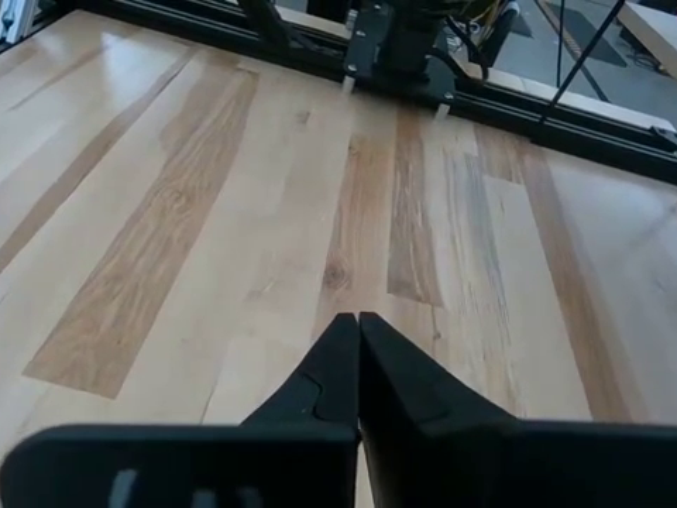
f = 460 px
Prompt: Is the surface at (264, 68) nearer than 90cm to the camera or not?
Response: Yep

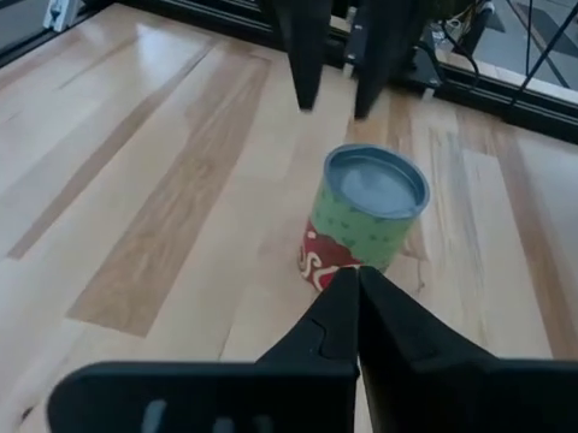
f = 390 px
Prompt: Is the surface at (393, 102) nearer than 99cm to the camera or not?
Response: Yep

